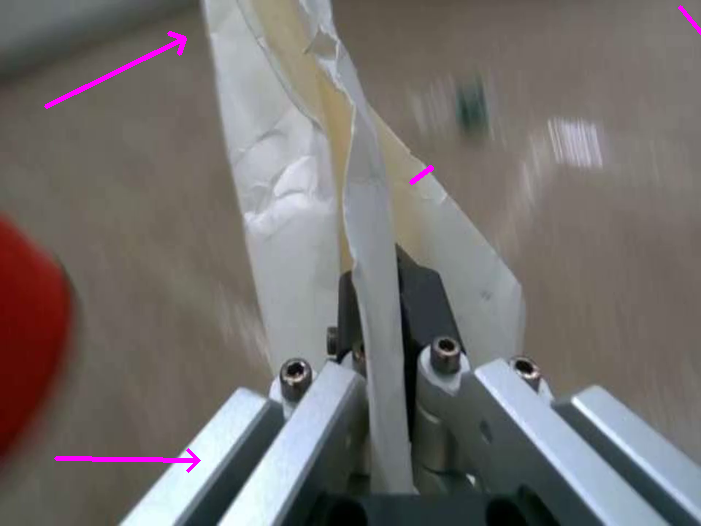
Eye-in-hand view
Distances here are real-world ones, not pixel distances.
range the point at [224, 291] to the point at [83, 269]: 12 in
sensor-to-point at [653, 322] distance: 17 in
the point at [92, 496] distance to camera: 16 in
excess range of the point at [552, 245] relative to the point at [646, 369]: 5 in
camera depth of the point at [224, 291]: 23 in
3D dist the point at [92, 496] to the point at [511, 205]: 26 in
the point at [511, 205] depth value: 24 in
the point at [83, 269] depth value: 26 in
